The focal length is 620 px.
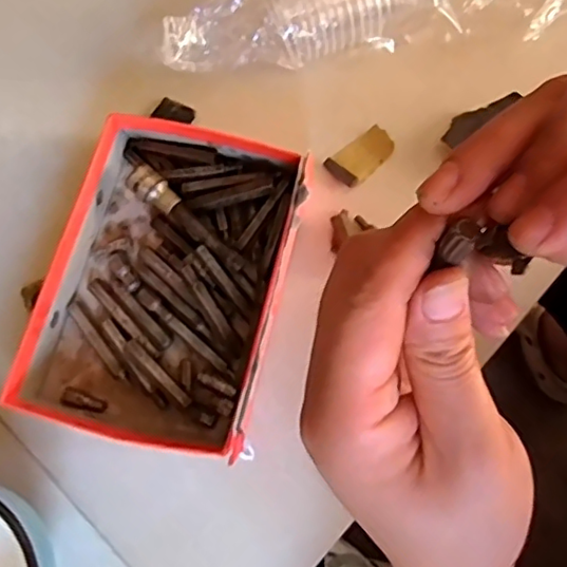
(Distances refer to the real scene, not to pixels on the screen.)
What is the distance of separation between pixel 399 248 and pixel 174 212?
0.30 m

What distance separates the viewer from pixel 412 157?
0.47 m

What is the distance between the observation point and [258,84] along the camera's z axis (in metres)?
0.48

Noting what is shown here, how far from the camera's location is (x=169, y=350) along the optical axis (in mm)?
462

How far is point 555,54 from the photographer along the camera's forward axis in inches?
17.90

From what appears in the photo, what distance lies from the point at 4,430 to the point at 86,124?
0.753ft

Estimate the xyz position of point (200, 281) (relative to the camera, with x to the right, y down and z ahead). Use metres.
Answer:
(-0.056, -0.004, 0.450)

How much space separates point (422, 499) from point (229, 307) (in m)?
0.29

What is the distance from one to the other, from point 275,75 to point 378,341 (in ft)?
1.18

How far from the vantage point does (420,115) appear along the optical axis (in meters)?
0.47

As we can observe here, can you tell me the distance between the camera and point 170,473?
1.536ft

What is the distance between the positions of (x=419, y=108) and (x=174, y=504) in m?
0.34

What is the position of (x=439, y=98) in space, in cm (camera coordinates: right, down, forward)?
(12.7, -15.0, 47.2)

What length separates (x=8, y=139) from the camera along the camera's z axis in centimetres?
50.1

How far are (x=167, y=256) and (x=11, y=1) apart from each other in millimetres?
268

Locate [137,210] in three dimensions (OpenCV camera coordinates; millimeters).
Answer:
(-108, -58, 483)

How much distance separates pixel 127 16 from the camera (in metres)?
0.52

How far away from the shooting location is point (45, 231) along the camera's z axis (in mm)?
492
